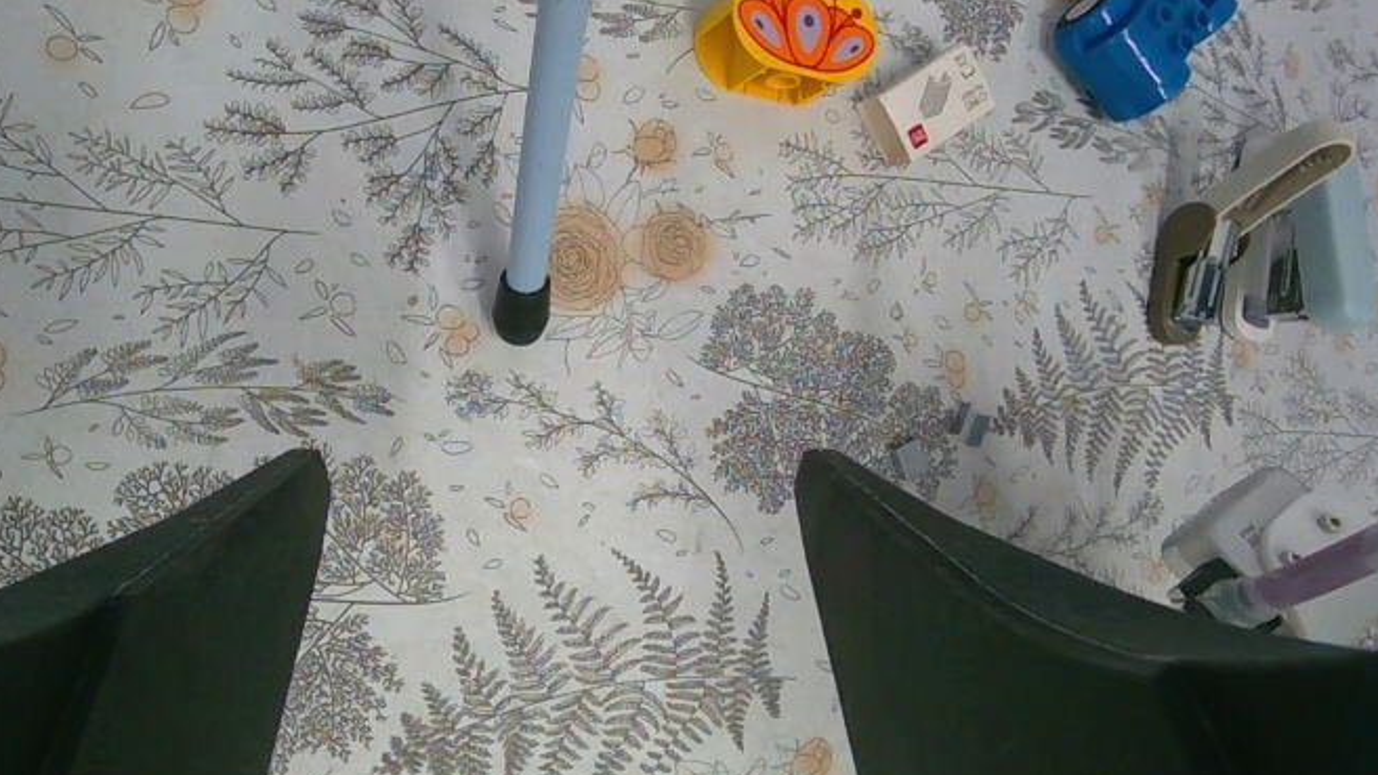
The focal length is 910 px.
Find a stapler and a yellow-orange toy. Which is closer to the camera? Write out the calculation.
Stapler: pixel (1246, 238), depth ≈ 43.8 cm
Yellow-orange toy: pixel (788, 30), depth ≈ 33.4 cm
Depths: 33.4 < 43.8
Closer to the camera: yellow-orange toy
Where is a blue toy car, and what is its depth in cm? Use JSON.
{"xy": [1160, 3], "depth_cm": 39.1}
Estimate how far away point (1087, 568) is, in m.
0.41
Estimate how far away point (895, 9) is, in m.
0.39
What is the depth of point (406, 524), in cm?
31.0
